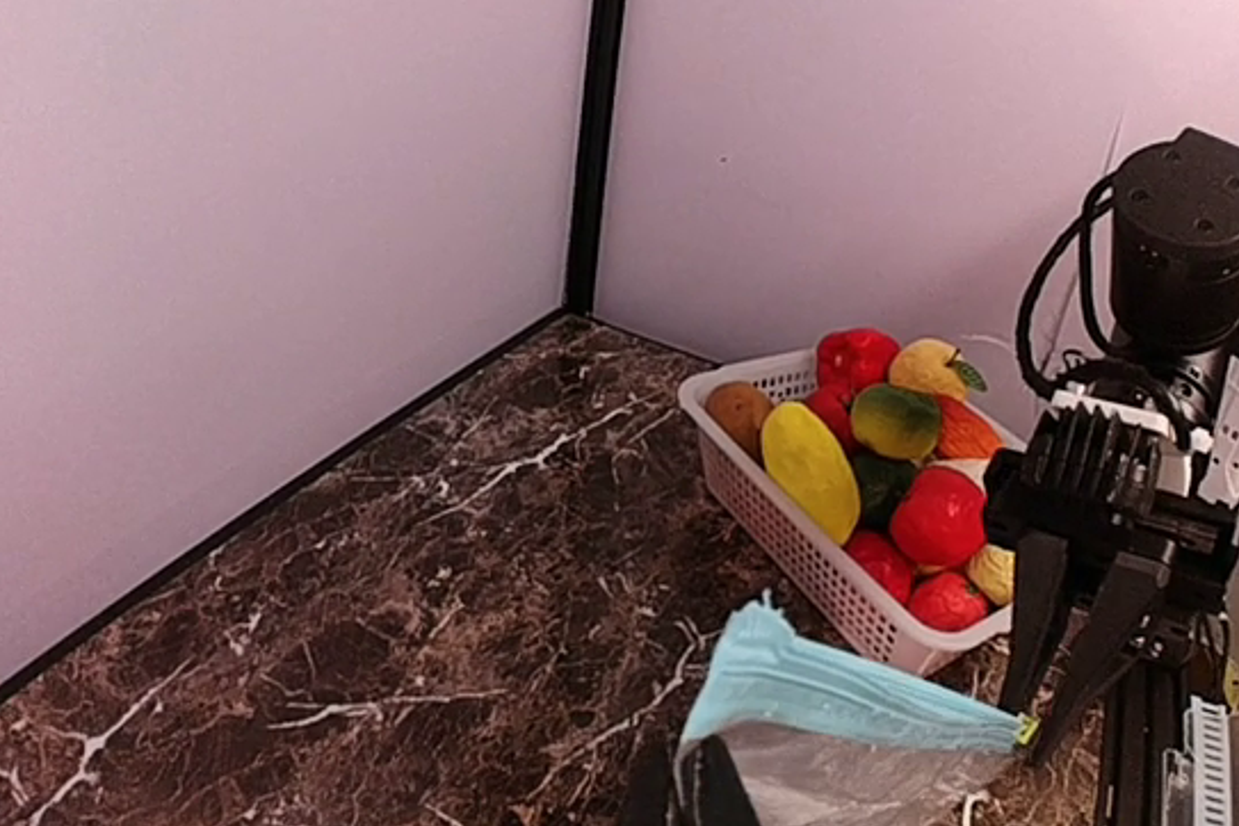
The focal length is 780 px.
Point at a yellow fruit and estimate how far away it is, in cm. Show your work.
Position in the image: (806, 459)
Edges: (768, 418), (859, 514)
Apparent size = sqrt((859 - 768)^2 + (514 - 418)^2) = 132 px
True size ≈ 10.1 cm
Depth = focal length * true size / apparent size = 780 * 10.1 / 132 = 59.7 cm
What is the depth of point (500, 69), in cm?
77.4
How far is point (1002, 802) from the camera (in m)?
0.451
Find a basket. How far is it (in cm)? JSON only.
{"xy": [881, 630], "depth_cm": 51.3}
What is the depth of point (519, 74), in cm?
80.5
